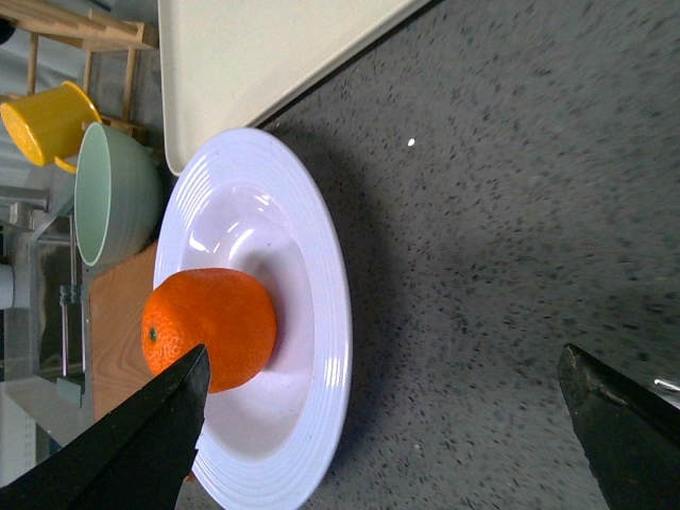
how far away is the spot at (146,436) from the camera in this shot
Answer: 74mm
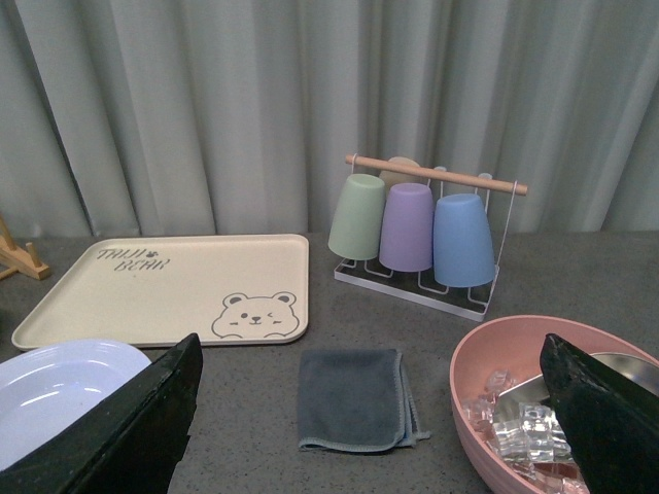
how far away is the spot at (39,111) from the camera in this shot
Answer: 655mm
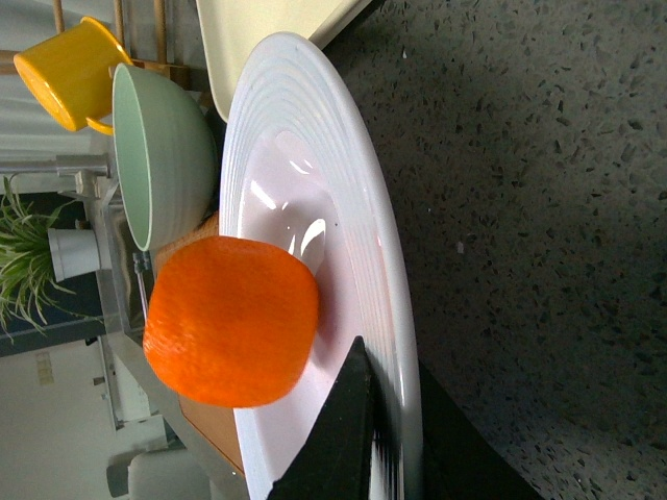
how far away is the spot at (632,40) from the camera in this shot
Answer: 89mm
